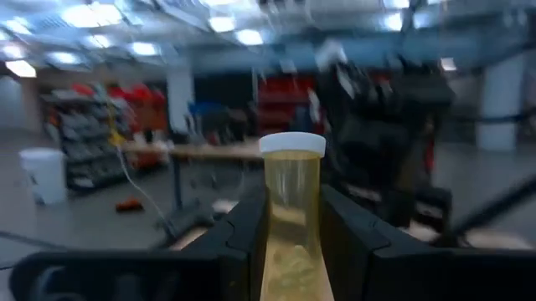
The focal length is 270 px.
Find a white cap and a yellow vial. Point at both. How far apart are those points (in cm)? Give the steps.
White cap: pixel (291, 140), depth ≈ 9.8 cm
Yellow vial: pixel (295, 279), depth ≈ 10.2 cm
Offset across the image ≈ 5.2 cm
Depth offset = 10.2 - 9.8 = 0.4 cm
Straight-line distance = √(offset across the image² + depth offset²) = √(5.2² + 0.4²) = 5.2 cm
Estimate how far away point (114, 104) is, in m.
3.579
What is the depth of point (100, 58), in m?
4.550
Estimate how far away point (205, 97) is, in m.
4.484
